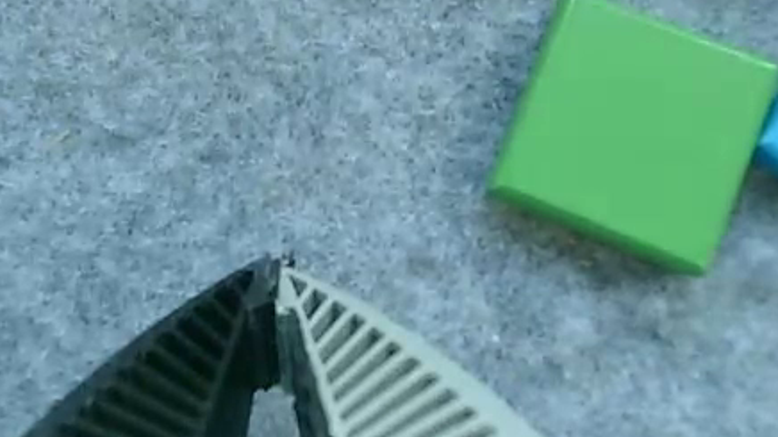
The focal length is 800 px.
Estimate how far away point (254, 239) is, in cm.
13.7
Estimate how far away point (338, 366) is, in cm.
10.1
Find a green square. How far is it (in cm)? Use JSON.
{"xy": [632, 136], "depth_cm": 12.4}
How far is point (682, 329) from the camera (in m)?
0.130
